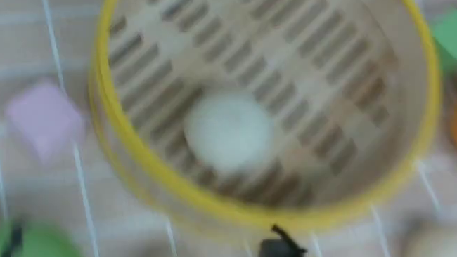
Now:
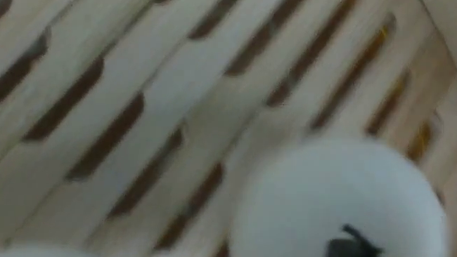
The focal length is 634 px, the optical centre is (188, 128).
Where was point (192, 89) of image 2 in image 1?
[283, 58]
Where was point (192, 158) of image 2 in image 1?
[282, 83]
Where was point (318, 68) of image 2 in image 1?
[336, 55]
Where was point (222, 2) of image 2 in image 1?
[296, 27]
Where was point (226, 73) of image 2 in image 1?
[297, 54]
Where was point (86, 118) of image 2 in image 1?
[243, 64]
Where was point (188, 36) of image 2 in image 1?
[282, 39]
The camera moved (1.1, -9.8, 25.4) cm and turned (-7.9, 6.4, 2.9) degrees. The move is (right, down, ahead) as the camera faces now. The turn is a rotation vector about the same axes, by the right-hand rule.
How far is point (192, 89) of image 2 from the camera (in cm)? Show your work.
In image 1: (283, 58)
Lens distortion: small
Without the rotation = (283, 58) rotated by (7.9, -6.4, -2.9) degrees = (207, -34)
Disparity in y = -34 - 89 = -123 px
Pixels from centre = -34 - 128 = -162 px
Depth = (focal length · move down - pixels from centre · move ahead) / disparity = (634 · (-9.8) - (-162) · 25.4) / (-123) = (-6213.2 - (-4114.8)) / (-123) = -2098.4 / (-123) = 17.1 cm
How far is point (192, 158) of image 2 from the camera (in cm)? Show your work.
In image 1: (282, 83)
Lens distortion: small
Without the rotation = (282, 83) rotated by (7.9, -6.4, -2.9) degrees = (207, -8)
Disparity in y = -8 - 158 = -166 px
Pixels from centre = -8 - 128 = -136 px
Depth = (focal length · move down - pixels from centre · move ahead) / disparity = (634 · (-9.8) - (-136) · 25.4) / (-166) = (-6213.2 - (-3454.4)) / (-166) = -2758.8 / (-166) = 16.6 cm
